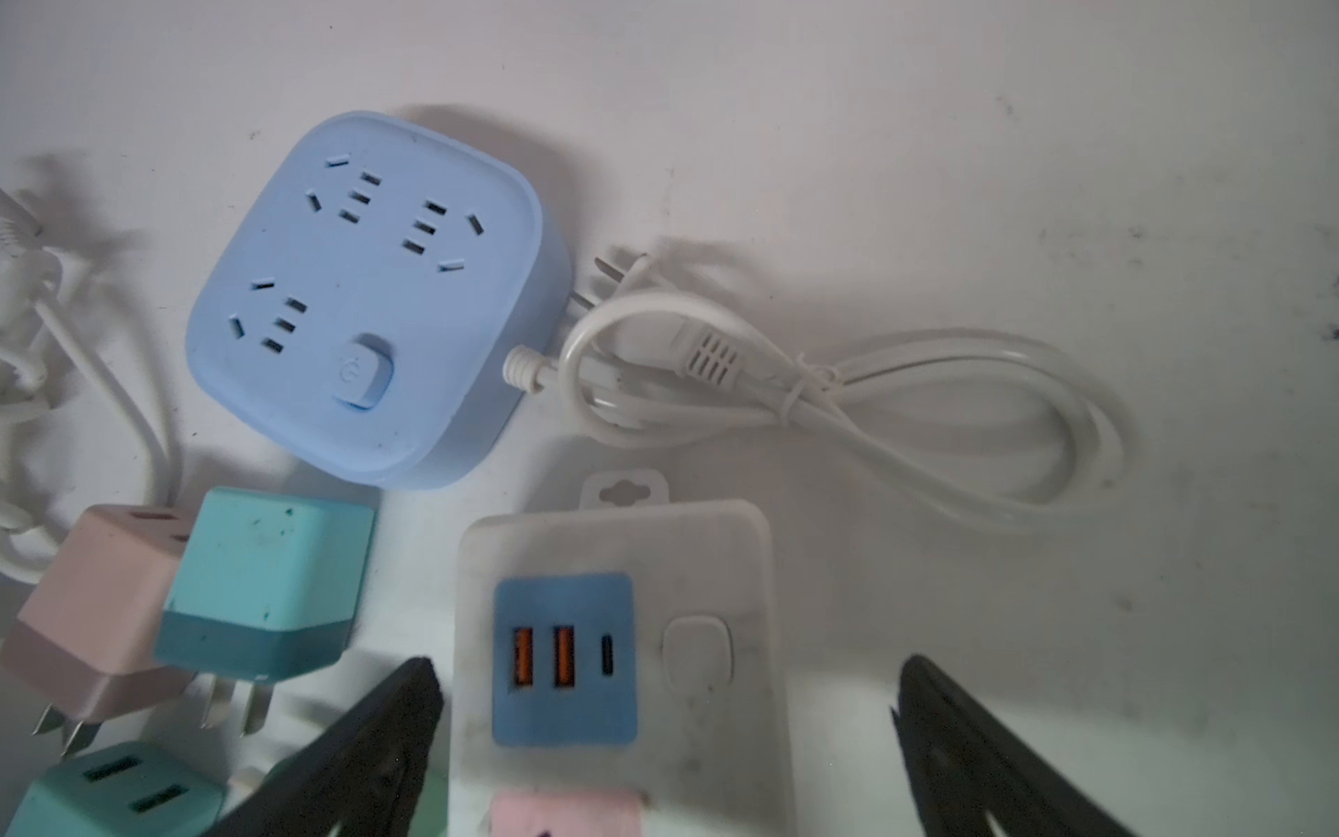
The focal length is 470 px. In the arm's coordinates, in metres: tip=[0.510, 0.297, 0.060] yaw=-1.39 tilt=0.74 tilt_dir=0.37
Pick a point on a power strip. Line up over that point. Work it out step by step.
Power strip: pixel (621, 730)
Going straight down, the gripper lands at: (676, 656)
Error right in the picture ≈ -0.013 m
Error up in the picture ≈ -0.016 m
Picture right, in the arm's axes = (cos(yaw), sin(yaw)) = (cos(-1.39), sin(-1.39)) = (0.180, -0.984)
Picture up, in the arm's axes = (-sin(yaw), cos(yaw)) = (0.984, 0.180)
Move = error right · picture right + error up · picture up = -0.013 · (0.180, -0.984) + (-0.016) · (0.984, 0.180) = (-0.018, 0.010) m
New position = tip + move = (0.510, 0.297) + (-0.018, 0.010) = (0.492, 0.307) m
Length of the move = √((-0.018)² + 0.010²) = 0.021 m
Lined up before the move (within 0.02 m)? 0.021 ≥ 0.02, so no
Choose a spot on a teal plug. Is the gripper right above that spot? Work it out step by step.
Teal plug: pixel (123, 792)
Going straight down, the gripper lands at: (676, 656)
Error right in the picture ≈ -0.153 m
Error up in the picture ≈ -0.036 m
Picture right, in the arm's axes = (cos(yaw), sin(yaw)) = (cos(-1.39), sin(-1.39)) = (0.180, -0.984)
Picture up, in the arm's axes = (-sin(yaw), cos(yaw)) = (0.984, 0.180)
Move = error right · picture right + error up · picture up = -0.153 · (0.180, -0.984) + (-0.036) · (0.984, 0.180) = (-0.063, 0.144) m
New position = tip + move = (0.510, 0.297) + (-0.063, 0.144) = (0.447, 0.441) m
Length of the move = √((-0.063)² + 0.144²) = 0.157 m
Lined up (within 0.02 m)? 0.157 ≥ 0.02, so no
